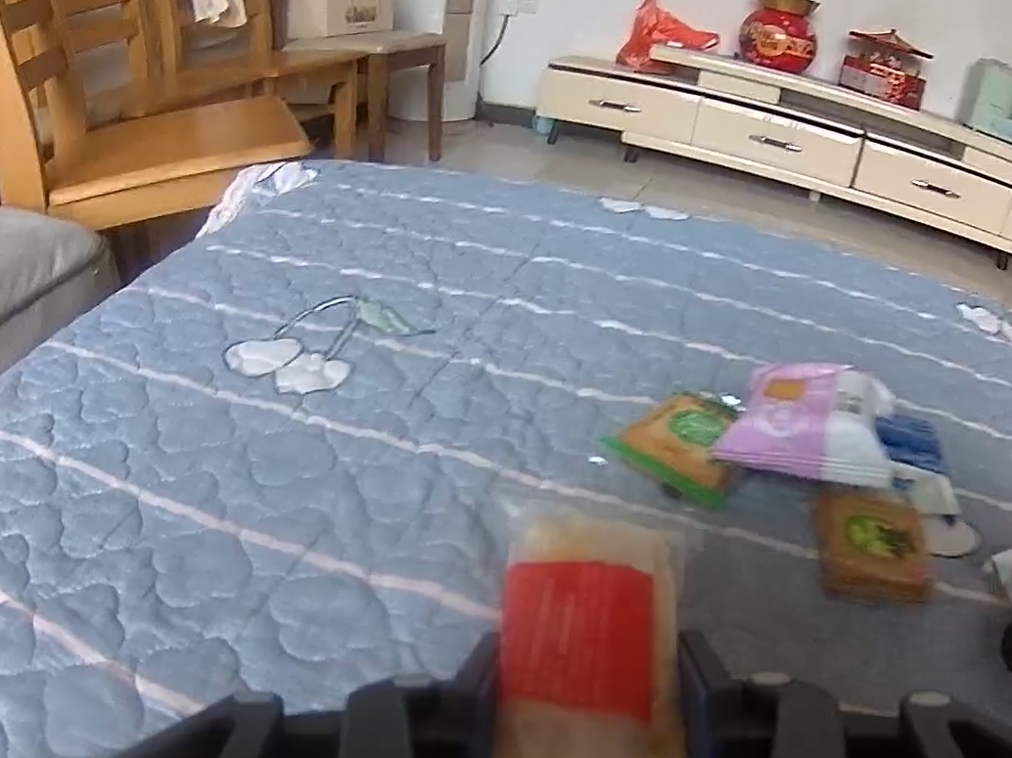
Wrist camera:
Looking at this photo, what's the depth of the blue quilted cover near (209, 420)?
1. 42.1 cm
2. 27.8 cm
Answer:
2
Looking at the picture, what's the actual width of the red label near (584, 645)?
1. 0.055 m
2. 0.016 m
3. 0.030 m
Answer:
3
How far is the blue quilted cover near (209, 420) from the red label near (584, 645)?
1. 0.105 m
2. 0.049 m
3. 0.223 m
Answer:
3
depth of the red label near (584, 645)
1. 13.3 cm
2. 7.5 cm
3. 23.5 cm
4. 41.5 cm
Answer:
1
